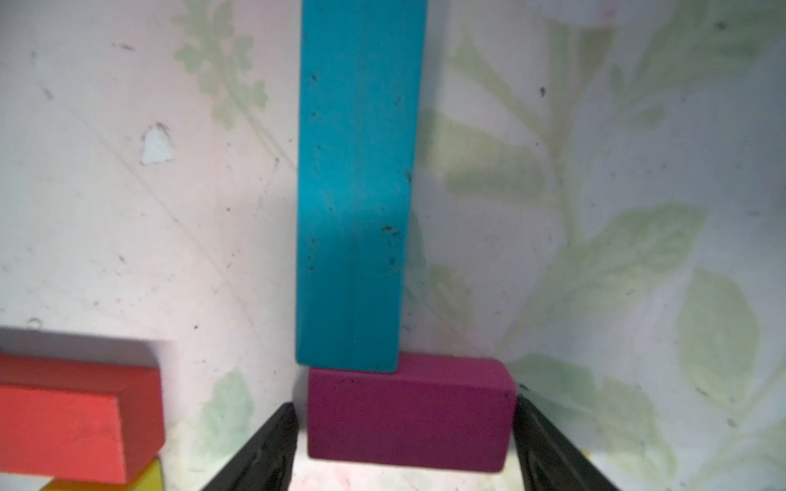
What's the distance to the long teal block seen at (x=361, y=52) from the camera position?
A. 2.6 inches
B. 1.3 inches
A
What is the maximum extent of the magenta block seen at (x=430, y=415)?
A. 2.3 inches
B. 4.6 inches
A
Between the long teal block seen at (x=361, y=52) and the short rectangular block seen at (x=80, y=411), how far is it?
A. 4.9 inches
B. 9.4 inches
A
